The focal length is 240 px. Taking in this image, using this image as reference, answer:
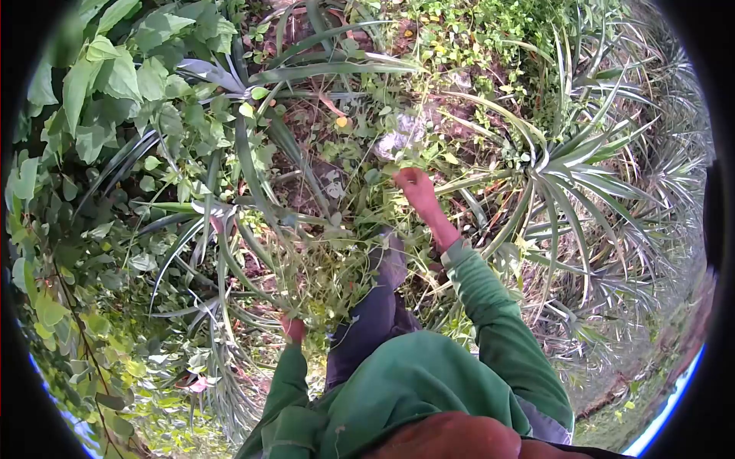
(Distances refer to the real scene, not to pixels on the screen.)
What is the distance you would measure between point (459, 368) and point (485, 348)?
12.3 centimetres

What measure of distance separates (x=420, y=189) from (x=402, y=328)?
0.416 metres

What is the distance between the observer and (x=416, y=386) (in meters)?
0.215

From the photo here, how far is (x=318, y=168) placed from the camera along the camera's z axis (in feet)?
2.913

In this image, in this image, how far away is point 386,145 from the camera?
73.3 centimetres

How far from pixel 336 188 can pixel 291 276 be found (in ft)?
0.991

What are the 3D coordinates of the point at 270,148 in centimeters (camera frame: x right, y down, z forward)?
(-28.7, -21.4, 65.7)

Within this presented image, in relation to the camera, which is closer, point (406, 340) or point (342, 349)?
point (406, 340)

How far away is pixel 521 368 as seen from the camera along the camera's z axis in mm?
195

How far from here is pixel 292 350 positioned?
519mm

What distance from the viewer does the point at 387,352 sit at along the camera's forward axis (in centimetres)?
25.5

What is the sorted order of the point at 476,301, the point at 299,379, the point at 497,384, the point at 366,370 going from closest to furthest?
the point at 497,384 → the point at 366,370 → the point at 476,301 → the point at 299,379

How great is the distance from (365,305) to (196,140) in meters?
0.664

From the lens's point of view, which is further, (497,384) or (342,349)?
(342,349)

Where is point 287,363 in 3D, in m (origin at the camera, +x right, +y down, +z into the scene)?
(-0.193, 0.363, 0.486)

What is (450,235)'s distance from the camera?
450 millimetres

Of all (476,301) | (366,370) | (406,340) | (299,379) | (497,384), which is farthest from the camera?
(299,379)

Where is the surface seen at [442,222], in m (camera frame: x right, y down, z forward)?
(0.160, 0.007, 0.460)

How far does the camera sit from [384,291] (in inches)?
23.27

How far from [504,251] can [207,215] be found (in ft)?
3.453

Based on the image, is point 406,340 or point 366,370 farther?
point 406,340

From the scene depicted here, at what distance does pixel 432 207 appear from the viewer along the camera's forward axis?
1.559ft

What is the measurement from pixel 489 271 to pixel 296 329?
0.492 m
